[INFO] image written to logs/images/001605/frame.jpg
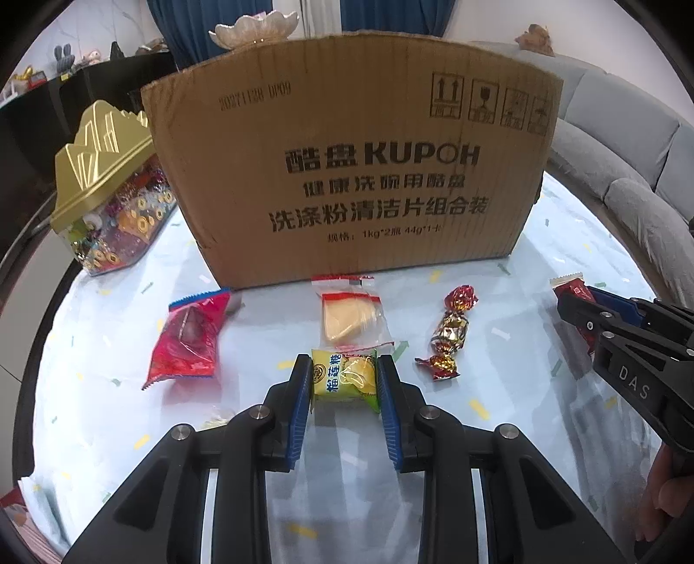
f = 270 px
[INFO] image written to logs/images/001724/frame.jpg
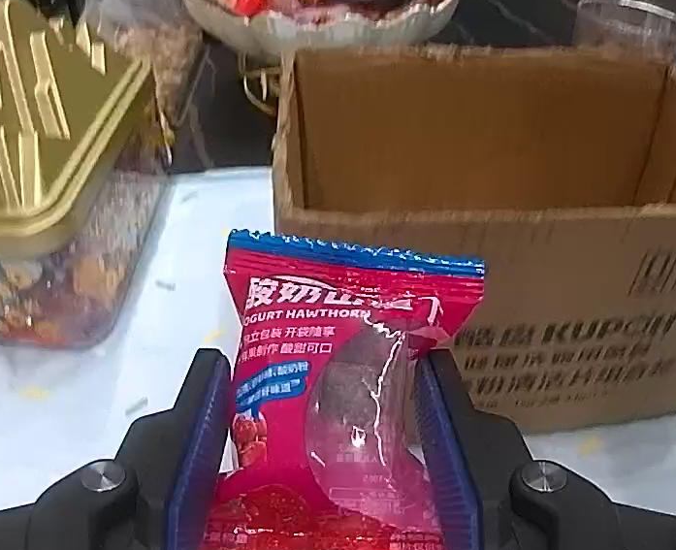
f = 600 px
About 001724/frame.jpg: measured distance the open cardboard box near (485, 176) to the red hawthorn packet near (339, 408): 0.279 m
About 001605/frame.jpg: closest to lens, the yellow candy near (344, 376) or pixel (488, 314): the yellow candy near (344, 376)
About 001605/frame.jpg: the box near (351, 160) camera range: 0.120 m
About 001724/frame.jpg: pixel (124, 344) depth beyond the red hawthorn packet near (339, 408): 0.250 m
